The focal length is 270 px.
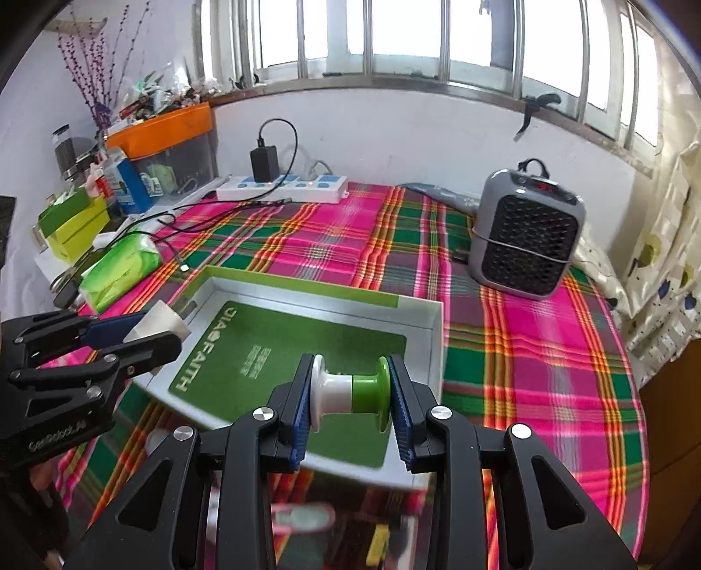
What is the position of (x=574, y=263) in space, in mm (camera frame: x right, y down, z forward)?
(350, -47, 309)

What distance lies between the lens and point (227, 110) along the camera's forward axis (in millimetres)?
486

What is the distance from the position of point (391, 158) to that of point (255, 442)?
0.521 metres

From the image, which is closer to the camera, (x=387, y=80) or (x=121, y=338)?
(x=121, y=338)

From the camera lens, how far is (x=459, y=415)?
76 millimetres

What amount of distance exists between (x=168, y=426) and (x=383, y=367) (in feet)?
0.631

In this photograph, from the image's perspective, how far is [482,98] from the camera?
1.105 ft

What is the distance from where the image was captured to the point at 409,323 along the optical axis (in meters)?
0.237

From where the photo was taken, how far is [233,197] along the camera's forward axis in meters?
0.463

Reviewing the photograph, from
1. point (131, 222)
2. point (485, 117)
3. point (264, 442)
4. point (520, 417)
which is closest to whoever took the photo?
point (264, 442)

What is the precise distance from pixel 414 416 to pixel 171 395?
8.32 inches

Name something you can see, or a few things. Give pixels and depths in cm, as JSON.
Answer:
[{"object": "spool", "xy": [350, 390], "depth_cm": 10.0}, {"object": "flat green card", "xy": [280, 350], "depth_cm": 22.3}, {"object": "grey heater", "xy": [525, 236], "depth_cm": 21.8}]

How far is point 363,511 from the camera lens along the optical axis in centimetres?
13.2

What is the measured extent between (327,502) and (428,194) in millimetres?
470

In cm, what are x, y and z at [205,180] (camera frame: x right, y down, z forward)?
(-36.7, -28.9, 57.6)

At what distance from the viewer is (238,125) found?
20.04 inches

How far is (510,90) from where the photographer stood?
0.345 metres

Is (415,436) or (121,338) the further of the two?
(121,338)
